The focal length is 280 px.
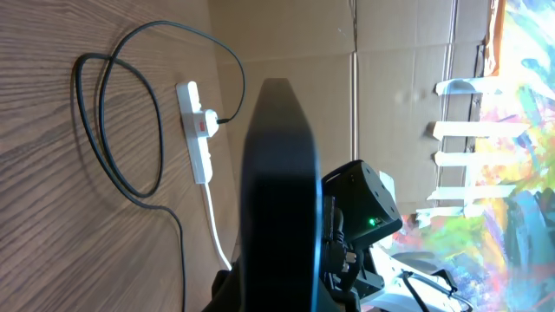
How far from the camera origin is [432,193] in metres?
1.052

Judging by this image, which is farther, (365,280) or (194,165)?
(194,165)

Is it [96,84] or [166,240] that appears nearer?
[96,84]

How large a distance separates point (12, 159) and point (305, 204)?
0.780ft

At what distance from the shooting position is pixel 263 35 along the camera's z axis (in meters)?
0.869

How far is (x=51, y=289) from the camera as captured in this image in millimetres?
217

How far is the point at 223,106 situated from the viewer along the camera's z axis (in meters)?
0.930

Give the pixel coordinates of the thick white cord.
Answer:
(213, 230)

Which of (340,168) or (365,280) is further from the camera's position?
(365,280)

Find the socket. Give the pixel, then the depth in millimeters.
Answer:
(199,139), 563 millimeters

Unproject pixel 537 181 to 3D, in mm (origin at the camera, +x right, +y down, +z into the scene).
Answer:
(971, 94, 1045)

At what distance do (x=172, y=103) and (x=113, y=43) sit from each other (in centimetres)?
17.0

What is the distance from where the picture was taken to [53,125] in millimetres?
233

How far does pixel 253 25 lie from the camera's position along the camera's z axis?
0.861 m

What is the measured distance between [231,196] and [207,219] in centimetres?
28.3

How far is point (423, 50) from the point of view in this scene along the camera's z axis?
886mm

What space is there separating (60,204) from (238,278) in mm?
235

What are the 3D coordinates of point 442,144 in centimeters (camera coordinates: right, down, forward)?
(58.1, -4.3, 98.8)

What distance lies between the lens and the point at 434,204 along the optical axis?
3.497ft
